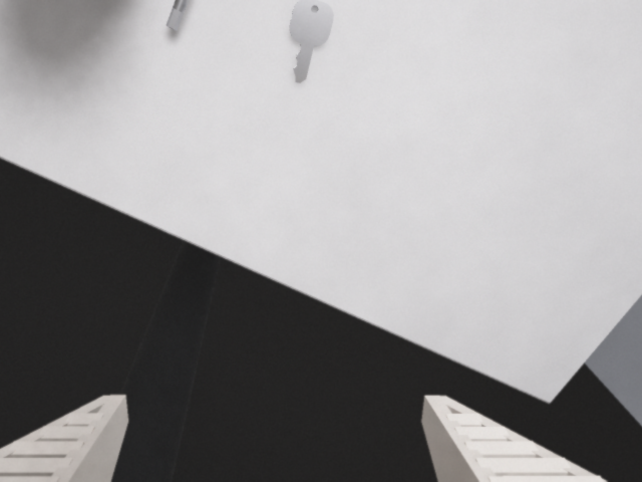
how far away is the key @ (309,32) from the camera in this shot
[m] That's 0.30m.
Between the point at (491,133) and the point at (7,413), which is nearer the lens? The point at (491,133) sits closer.
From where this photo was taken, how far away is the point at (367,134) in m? Roughly 0.33m.
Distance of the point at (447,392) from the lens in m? I'd estimate 1.56m.
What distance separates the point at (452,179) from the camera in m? About 0.34m from the camera.
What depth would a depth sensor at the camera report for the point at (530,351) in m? I'd estimate 0.40m.
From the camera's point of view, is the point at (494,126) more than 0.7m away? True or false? false
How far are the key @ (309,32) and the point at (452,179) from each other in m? About 0.13m.
